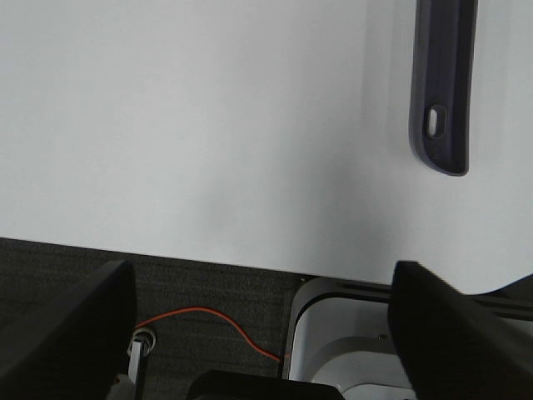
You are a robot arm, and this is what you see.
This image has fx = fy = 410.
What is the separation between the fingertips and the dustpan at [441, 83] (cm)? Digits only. 20.6
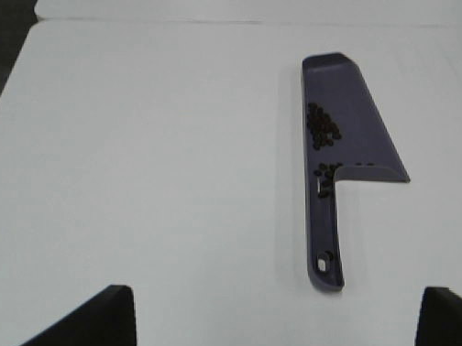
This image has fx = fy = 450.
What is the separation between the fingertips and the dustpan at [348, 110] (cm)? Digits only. 37.5
